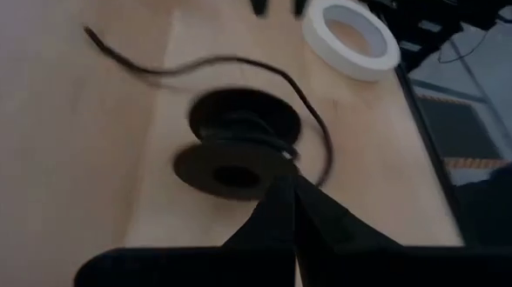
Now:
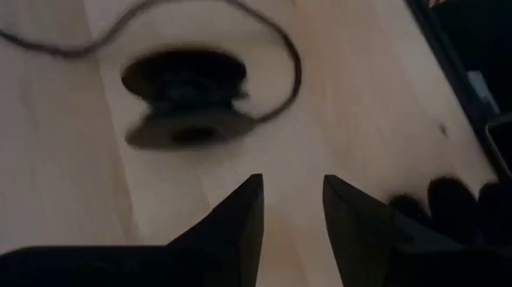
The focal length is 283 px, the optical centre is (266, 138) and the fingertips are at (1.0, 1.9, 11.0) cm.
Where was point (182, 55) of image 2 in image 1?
[260, 98]
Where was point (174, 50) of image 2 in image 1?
[255, 91]
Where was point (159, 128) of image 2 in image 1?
[213, 154]
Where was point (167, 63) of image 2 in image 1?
[239, 103]
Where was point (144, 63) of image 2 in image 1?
[221, 94]
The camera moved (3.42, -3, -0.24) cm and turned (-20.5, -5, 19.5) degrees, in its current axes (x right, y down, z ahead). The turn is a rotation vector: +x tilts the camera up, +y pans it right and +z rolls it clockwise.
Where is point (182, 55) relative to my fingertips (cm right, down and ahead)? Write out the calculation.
Match in image 1: (260, 98)
Lens distortion: small
Without the rotation = (260, 98) rotated by (20.5, 5, -19.5) degrees = (252, -13)
Parallax in x = 252 − 182 = 70 px
Pixels from centre = 252 − 266 = -14 px
Depth = (focal length × move right − pixels from centre × move ahead) / parallax = (283 × 3.42 − (-14) × (-0.24)) / 70 = (967.86 − 3.36) / 70 = 964.5 / 70 = 13.8 cm
Right of the camera = (x − centre x) × depth / focal length = (182 − 266) × 13.8 / 283 = -4.1 cm
Down from the camera = (y − centre y) × depth / focal length = (55 − 138) × 13.8 / 283 = -4.0 cm
Offset = (right, down, depth) − fingertips = (-4.1, -4.0, 13.8) − (1.0, 1.9, 11.0) = (-5.1, -5.9, 2.8) cm
Would the fingertips close on that exact spot? no
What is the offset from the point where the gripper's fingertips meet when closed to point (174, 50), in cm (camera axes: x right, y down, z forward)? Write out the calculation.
Match in image 1: (255, 91)
Lens distortion: small
Without the rotation = (255, 91) rotated by (20.5, 5, -19.5) degrees = (244, -19)
Parallax in x = 244 − 174 = 70 px
Pixels from centre = 244 − 266 = -22 px
Depth = (focal length × move right − pixels from centre × move ahead) / parallax = (283 × 3.42 − (-22) × (-0.24)) / 70 = (967.86 − 5.28) / 70 = 962.58 / 70 = 13.8 cm
Right of the camera = (x − centre x) × depth / focal length = (174 − 266) × 13.8 / 283 = -4.5 cm
Down from the camera = (y − centre y) × depth / focal length = (50 − 138) × 13.8 / 283 = -4.3 cm
Offset = (right, down, depth) − fingertips = (-4.5, -4.3, 13.8) − (1.0, 1.9, 11.0) = (-5.5, -6.2, 2.8) cm
Would the fingertips close on that exact spot? no
